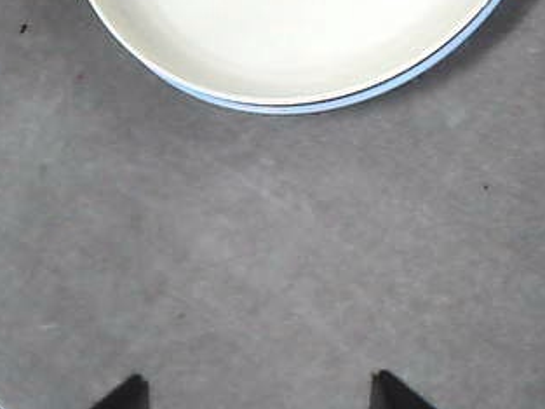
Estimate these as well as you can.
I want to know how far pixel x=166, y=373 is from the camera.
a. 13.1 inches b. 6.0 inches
a.
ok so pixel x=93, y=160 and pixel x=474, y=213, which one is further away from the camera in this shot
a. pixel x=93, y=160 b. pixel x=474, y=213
a.
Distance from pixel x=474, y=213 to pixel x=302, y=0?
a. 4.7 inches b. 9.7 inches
a.
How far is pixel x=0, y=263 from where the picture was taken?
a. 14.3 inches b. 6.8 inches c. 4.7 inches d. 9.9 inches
a.
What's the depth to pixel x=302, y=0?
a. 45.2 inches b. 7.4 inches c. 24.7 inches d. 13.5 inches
d.
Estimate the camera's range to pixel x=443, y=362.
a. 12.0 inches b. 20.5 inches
a.
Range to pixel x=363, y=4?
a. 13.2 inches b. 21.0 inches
a.
